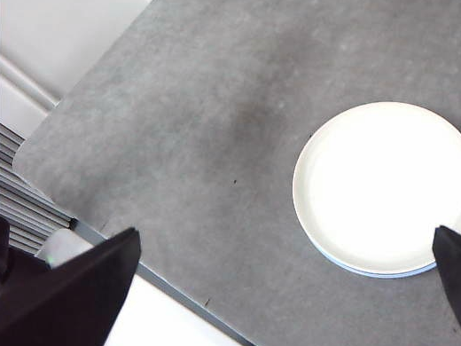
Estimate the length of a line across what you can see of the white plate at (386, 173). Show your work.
Physical span ≈ 20.5 cm
Edges: (319, 249), (454, 127)
Span in pixels = sqrt((454 - 319)^2 + (249 - 127)^2) = 182 px
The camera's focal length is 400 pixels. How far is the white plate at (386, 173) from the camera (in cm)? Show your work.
Depth = focal length * physical span / span in pixels = 400 * 20.5 / 182 = 45.1 cm
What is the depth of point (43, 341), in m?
0.08
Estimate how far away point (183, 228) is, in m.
0.54
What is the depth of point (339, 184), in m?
0.48
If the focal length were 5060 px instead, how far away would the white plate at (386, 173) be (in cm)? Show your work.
Depth = focal length * physical span / span in pixels = 5060 * 20.5 / 182 = 569.9 cm
